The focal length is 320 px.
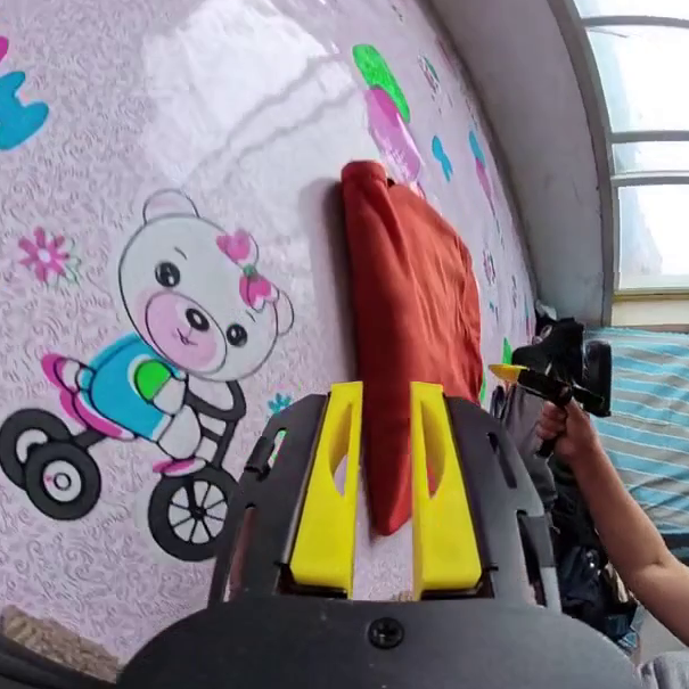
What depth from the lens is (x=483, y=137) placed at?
89.5cm

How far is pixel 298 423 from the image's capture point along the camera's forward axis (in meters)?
0.10

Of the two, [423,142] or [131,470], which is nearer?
[131,470]

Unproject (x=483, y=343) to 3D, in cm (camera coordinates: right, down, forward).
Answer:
(26.8, -0.7, 58.5)

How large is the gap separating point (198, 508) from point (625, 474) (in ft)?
5.37

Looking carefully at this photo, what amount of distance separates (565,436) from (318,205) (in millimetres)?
432

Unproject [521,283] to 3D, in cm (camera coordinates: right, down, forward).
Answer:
(67.3, -25.6, 111.7)

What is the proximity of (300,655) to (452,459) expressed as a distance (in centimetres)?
6.3

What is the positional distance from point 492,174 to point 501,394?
2.423 ft

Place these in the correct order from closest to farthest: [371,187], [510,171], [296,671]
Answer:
[296,671], [371,187], [510,171]

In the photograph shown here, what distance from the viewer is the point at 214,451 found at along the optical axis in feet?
0.52

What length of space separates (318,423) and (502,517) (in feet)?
0.20

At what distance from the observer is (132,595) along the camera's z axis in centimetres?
10.5

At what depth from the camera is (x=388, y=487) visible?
0.793ft

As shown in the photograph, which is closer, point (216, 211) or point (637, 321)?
point (216, 211)

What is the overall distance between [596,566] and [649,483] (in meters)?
0.61

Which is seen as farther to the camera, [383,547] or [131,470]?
[383,547]

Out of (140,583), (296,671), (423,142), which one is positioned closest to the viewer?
(296,671)

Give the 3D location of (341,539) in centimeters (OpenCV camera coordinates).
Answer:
(-0.2, 4.4, 6.4)

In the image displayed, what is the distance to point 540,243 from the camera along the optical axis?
1.39 m

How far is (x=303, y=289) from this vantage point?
0.22m

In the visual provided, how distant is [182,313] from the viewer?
0.15 metres

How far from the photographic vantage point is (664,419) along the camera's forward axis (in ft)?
3.34
